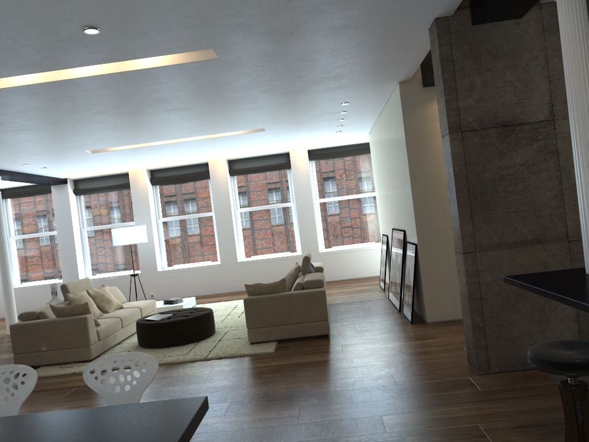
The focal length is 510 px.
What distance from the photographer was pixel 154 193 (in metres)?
11.9

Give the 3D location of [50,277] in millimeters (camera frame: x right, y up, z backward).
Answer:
(-5748, -1337, -12037)

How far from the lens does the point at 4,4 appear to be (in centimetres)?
314

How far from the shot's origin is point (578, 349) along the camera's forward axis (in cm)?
246

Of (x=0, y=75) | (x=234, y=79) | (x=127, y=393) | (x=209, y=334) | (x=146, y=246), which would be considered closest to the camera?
(x=127, y=393)

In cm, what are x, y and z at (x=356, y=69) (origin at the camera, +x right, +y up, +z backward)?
(67, 163, -552)

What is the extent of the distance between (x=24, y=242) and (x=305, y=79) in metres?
9.36

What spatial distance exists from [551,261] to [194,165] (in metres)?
8.91

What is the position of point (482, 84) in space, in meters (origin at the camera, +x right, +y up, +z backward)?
(1.56, 1.13, -4.23)

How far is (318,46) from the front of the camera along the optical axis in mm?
4621

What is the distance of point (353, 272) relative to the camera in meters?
11.3

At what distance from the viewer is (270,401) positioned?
4220 mm

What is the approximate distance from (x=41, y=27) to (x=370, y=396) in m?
3.65

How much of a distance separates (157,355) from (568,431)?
4.81 meters

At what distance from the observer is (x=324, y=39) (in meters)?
4.44

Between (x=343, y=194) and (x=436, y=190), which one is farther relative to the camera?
(x=343, y=194)

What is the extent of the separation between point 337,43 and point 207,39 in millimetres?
1192

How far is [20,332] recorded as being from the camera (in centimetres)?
634

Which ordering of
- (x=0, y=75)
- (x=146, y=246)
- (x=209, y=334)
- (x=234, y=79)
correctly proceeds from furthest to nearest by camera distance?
(x=146, y=246), (x=209, y=334), (x=234, y=79), (x=0, y=75)

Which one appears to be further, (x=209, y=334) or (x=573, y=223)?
(x=209, y=334)

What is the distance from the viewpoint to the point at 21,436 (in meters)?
2.06

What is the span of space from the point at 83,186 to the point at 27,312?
589cm

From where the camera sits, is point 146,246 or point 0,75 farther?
point 146,246
